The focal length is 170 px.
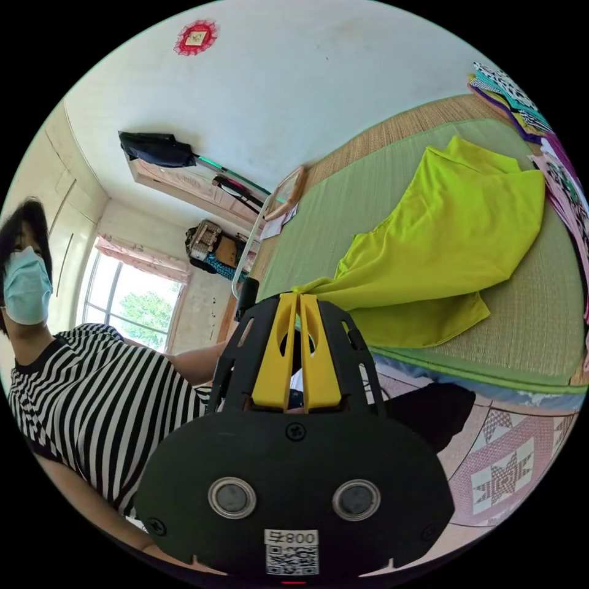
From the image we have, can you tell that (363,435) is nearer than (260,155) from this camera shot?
Yes

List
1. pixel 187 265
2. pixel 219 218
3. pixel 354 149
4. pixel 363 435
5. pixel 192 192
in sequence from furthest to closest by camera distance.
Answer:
pixel 187 265 → pixel 219 218 → pixel 192 192 → pixel 354 149 → pixel 363 435

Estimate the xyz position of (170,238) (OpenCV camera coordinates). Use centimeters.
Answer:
(-213.9, -106.9, 245.5)

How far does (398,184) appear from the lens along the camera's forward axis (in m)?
0.364

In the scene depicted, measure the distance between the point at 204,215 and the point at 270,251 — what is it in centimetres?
172.1

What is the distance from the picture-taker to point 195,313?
2.881 meters

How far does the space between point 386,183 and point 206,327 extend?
133.00 inches

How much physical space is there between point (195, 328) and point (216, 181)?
263.3 centimetres

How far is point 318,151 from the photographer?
77.6 centimetres

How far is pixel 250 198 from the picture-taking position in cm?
128.3

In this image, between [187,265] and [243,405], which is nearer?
[243,405]

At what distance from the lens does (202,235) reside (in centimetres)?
208.1

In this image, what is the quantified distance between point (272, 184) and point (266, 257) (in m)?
0.683

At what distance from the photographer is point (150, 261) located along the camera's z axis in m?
2.289

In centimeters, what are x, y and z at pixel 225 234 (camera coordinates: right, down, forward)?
(-106.8, -102.6, 249.3)

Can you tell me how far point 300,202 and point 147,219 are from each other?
120.37 inches

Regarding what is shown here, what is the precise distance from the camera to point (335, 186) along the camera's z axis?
62.1cm

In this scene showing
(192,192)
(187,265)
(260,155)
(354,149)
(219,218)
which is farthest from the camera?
(187,265)

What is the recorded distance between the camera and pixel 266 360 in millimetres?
73

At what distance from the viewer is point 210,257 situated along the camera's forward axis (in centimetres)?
229.6

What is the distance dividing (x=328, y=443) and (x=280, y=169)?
1.365 meters

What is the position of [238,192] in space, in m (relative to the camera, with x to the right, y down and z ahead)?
(-0.449, -0.887, 1.234)
